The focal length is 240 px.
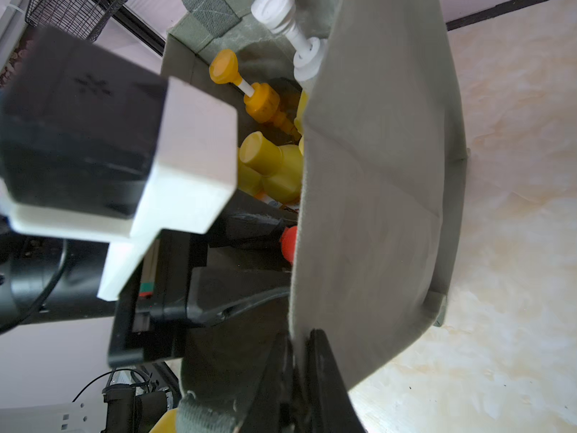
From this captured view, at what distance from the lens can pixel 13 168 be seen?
5.2 centimetres

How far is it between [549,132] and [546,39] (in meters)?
0.13

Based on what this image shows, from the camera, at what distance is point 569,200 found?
0.777 ft

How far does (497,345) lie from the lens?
0.24 metres

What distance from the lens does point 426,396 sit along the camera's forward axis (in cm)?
27.1

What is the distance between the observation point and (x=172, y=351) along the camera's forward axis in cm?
12.5

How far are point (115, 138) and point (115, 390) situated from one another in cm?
55.5

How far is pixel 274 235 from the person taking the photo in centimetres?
17.5

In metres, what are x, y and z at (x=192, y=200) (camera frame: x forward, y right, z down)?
(0.065, -0.025, -0.004)

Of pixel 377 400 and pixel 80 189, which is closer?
pixel 80 189

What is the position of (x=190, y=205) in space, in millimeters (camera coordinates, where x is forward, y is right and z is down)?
(66, -26, -3)

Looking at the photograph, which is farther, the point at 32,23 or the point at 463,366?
the point at 32,23

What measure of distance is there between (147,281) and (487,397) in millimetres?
326

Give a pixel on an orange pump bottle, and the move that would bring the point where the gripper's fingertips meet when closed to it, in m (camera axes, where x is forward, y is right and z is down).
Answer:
[260, 101], offset (0.147, -0.034, -0.156)

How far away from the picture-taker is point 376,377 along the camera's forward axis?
1.011ft

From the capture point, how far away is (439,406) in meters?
0.26

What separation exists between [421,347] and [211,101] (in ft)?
1.09

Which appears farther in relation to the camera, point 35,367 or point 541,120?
point 35,367
